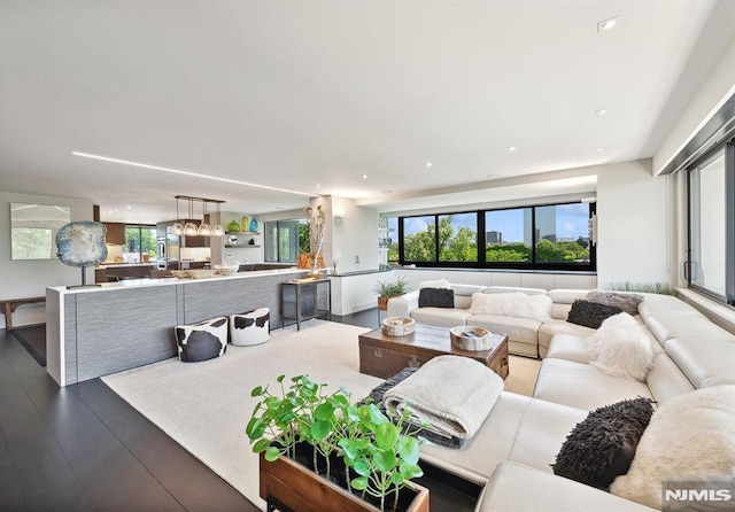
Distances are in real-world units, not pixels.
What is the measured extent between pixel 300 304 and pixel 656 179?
5.41m

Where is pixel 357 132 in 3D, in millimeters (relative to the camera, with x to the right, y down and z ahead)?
(-97, -1221, 3039)

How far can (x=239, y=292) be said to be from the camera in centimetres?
464

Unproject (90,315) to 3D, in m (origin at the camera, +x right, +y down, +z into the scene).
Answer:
(-2.95, 0.63, 3.26)

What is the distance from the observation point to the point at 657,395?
181cm

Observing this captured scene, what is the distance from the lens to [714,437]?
894 millimetres

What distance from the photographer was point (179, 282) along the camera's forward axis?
395cm

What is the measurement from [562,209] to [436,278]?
2.87 metres

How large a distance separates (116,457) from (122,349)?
6.24 ft

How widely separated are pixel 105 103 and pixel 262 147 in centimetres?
137

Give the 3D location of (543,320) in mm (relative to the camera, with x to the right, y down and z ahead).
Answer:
(2207, 812, 3848)

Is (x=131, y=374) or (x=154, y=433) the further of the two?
(x=131, y=374)

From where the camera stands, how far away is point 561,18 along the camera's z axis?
155cm

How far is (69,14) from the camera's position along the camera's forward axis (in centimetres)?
145

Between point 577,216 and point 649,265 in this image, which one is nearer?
point 649,265

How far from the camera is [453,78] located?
209cm

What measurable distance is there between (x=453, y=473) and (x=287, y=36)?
7.46 feet

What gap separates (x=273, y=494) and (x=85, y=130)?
3.42 metres

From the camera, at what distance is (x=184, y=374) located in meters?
3.32

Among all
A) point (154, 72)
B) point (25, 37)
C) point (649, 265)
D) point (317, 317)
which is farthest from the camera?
point (317, 317)

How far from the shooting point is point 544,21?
157cm

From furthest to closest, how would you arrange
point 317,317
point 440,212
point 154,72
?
1. point 440,212
2. point 317,317
3. point 154,72

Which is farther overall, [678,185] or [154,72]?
[678,185]
